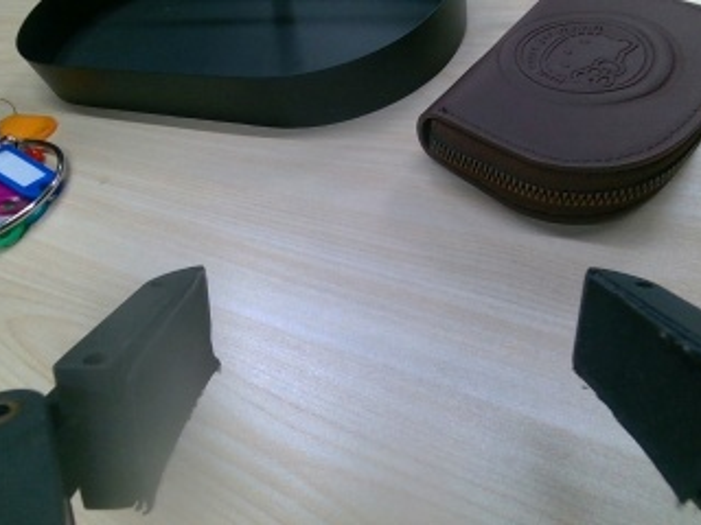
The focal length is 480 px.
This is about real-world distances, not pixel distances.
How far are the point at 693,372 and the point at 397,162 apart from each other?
5.98 inches

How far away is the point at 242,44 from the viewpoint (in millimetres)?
289

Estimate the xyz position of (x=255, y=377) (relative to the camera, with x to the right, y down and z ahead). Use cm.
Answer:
(-3.2, 3.9, 16.2)

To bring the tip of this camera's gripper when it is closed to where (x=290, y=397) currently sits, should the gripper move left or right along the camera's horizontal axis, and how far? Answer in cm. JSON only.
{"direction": "left", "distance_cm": 2.8}

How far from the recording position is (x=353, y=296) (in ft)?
0.563

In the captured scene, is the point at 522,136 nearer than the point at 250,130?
Yes

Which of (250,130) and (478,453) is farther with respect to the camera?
(250,130)

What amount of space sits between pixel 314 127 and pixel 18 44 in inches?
8.50

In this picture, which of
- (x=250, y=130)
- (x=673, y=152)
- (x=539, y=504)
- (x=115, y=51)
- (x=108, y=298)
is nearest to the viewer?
(x=539, y=504)

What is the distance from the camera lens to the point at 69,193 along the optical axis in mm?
246

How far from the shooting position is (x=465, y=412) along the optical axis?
141 millimetres

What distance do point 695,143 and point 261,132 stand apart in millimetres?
181

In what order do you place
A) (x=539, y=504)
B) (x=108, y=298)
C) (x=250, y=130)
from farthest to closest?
(x=250, y=130)
(x=108, y=298)
(x=539, y=504)

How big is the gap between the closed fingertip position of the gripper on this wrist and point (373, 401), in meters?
0.052

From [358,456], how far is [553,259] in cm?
9.1

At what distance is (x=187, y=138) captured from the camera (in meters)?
0.249

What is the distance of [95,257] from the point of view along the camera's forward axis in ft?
0.700

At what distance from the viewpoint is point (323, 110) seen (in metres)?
0.223

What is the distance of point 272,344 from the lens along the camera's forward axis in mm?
168

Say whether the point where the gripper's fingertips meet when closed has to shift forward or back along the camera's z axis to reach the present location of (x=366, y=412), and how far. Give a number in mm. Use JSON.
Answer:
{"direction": "forward", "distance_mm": 35}

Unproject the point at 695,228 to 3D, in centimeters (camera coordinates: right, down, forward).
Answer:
(11.5, -1.1, 15.7)

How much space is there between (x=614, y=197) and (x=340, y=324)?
100mm

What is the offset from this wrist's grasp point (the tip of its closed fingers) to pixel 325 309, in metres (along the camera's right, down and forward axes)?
(-0.018, 0.010, 0.059)

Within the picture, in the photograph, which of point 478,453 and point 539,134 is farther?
point 539,134

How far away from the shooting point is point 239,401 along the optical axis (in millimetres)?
158

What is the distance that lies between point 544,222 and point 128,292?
0.166m

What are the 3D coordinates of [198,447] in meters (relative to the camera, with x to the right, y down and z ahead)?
(-0.049, 0.060, 0.153)
